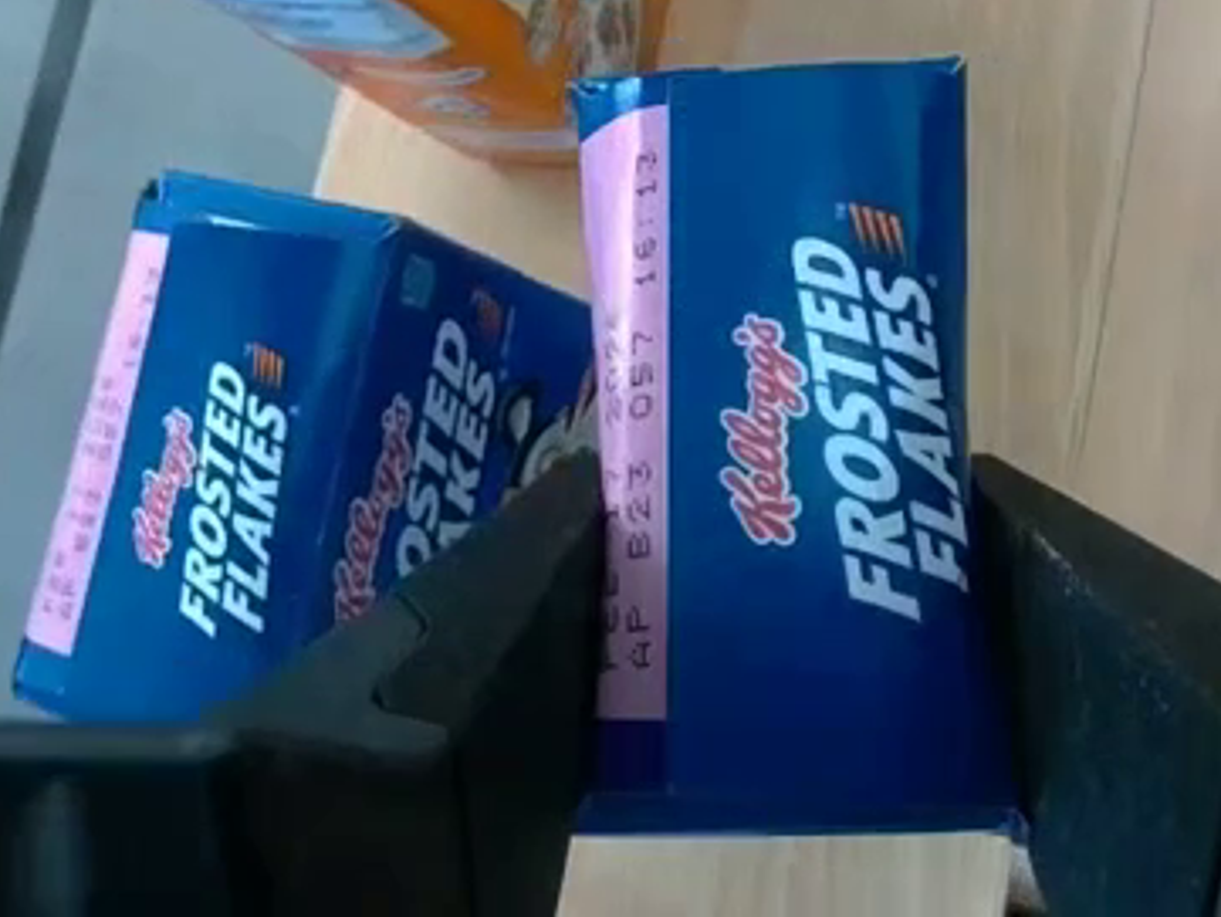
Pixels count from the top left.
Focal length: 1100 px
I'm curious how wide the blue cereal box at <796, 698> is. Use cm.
Roughly 3 centimetres.
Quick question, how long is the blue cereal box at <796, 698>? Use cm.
Roughly 7 centimetres.
